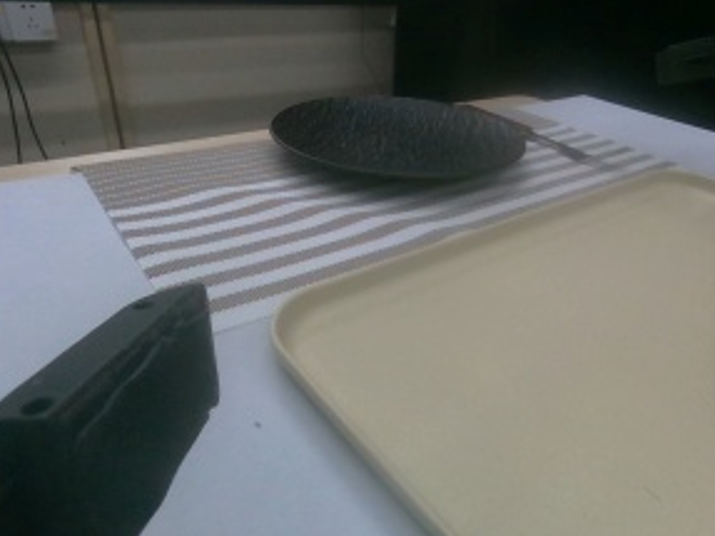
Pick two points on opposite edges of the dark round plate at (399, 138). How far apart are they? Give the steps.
Real size: about 20.4 cm
Edges: (270, 127), (523, 146)
Size in the image = sqrt((523 - 270)^2 + (146 - 127)^2) = 254 px
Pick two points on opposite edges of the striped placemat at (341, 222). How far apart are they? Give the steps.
Real size: about 33.1 cm
Edges: (129, 251), (594, 188)
Size in the image = sqrt((594 - 129)^2 + (251 - 188)^2) = 469 px
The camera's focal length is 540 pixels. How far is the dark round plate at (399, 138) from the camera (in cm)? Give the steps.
Depth = focal length * real size / size in the image = 540 * 20.4 / 254 = 43.4 cm
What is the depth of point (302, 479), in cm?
18.0
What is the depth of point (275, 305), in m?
0.265
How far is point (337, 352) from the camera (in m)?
0.233
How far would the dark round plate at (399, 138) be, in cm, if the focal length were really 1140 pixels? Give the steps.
Depth = focal length * real size / size in the image = 1140 * 20.4 / 254 = 91.6 cm
